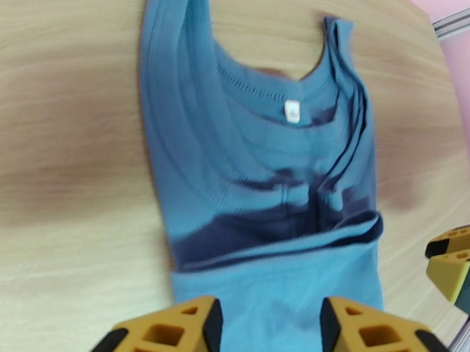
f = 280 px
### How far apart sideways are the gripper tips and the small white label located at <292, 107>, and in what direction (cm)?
1.7 cm to the right.

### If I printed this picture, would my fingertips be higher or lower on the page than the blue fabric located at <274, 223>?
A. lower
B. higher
A.

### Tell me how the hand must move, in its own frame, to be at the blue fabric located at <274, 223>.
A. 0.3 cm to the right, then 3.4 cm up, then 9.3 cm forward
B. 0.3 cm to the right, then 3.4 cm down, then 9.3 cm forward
B.

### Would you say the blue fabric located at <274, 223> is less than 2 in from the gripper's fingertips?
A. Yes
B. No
B.

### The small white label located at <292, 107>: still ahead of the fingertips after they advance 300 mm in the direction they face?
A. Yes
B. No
B.

